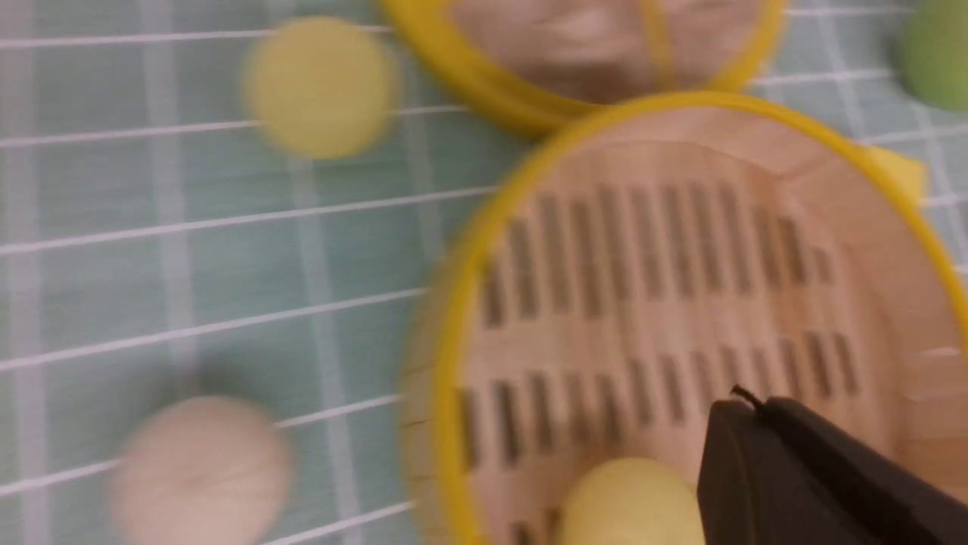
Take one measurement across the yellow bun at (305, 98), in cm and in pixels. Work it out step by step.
Actual size ≈ 5.6 cm
Endpoints: (263, 126), (383, 48)
Size in pixels = √((383 - 263)² + (126 - 48)²) = 143 px
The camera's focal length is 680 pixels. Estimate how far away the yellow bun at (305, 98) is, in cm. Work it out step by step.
Distance = focal length × actual size / size in pixels = 680 × 5.6 / 143 = 26.6 cm
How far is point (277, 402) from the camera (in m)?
0.251
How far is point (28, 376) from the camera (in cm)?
23.0
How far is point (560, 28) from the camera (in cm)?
29.3
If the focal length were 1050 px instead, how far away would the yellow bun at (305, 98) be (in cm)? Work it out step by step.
Distance = focal length × actual size / size in pixels = 1050 × 5.6 / 143 = 41.1 cm
